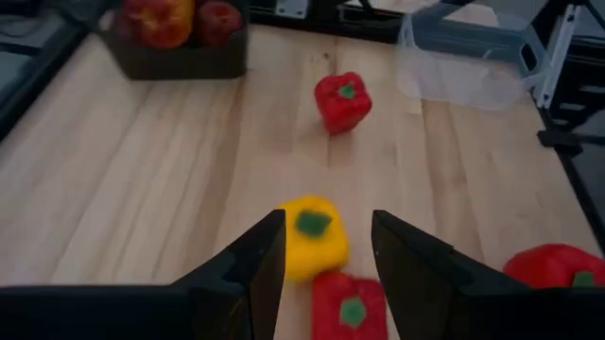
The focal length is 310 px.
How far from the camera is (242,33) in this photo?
397 millimetres

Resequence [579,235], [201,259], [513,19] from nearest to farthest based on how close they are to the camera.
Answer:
[201,259] → [579,235] → [513,19]

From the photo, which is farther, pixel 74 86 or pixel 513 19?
pixel 513 19

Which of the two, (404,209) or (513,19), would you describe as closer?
(404,209)

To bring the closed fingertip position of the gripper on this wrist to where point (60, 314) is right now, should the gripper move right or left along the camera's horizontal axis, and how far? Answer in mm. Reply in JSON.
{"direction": "left", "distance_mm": 38}

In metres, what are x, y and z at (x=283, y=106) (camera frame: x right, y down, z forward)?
(-0.030, -0.094, 0.432)

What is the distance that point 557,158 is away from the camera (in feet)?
1.424

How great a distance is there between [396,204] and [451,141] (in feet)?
0.466

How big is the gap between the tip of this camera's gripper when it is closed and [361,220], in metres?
0.251

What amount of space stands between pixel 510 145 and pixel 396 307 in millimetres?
451

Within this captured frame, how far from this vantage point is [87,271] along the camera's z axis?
29.3cm

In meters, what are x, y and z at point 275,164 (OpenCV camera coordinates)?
(-0.036, -0.010, 0.379)

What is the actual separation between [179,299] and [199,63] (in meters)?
0.434

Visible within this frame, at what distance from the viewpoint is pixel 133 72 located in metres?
0.414

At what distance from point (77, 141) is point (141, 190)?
0.366ft

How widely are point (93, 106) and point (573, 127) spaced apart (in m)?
0.709

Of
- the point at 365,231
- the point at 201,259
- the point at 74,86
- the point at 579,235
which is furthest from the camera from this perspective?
the point at 74,86

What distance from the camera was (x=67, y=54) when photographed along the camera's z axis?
435 millimetres

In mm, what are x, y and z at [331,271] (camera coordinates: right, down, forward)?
(22, 83, 257)

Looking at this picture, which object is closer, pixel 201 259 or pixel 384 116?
pixel 201 259

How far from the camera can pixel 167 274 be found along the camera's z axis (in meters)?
0.299

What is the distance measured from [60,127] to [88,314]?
1.456 ft

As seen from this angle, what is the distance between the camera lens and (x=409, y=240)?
0.080 m

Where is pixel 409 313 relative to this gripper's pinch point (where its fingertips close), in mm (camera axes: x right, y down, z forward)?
(17, 17, -32)

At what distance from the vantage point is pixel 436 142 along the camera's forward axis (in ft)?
1.400

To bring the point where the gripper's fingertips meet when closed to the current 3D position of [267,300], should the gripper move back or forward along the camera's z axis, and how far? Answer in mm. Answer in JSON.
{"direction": "back", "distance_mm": 33}

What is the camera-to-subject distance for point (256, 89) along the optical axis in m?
0.444
